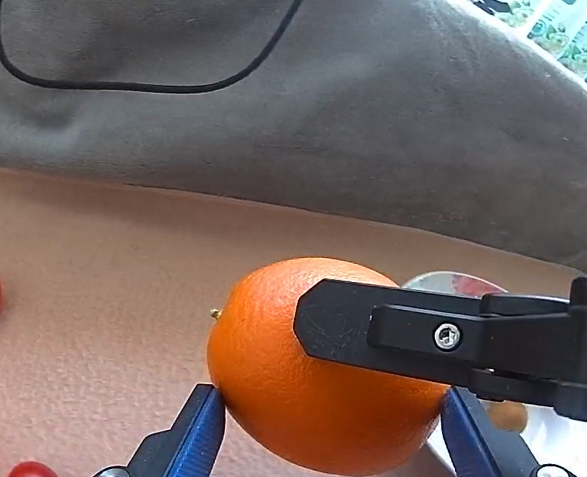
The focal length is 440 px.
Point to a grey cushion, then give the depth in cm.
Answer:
(171, 39), 21.4 cm

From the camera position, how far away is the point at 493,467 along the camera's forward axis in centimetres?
7.3

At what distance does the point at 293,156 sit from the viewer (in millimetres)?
258

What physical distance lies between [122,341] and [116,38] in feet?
0.52

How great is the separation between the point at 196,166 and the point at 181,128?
26 millimetres

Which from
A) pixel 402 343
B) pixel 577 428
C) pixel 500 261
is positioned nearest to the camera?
pixel 402 343

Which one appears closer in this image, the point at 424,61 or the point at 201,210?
the point at 424,61

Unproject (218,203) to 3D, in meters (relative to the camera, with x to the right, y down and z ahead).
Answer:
(-0.050, -0.024, 0.289)

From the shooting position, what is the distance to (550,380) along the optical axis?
0.06 metres

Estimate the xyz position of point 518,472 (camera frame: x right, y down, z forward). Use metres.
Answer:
(0.044, 0.046, 0.070)

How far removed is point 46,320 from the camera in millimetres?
190

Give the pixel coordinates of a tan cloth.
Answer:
[93,268]

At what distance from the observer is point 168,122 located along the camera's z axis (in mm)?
236

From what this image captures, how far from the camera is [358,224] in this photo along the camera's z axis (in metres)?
0.32

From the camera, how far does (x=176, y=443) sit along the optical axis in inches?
3.42

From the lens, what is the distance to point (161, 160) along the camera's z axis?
0.25 meters

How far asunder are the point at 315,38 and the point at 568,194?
0.888 feet

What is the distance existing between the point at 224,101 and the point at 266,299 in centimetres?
15.5

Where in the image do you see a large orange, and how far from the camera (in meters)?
[314,375], 0.102 meters

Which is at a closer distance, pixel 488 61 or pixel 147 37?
pixel 147 37
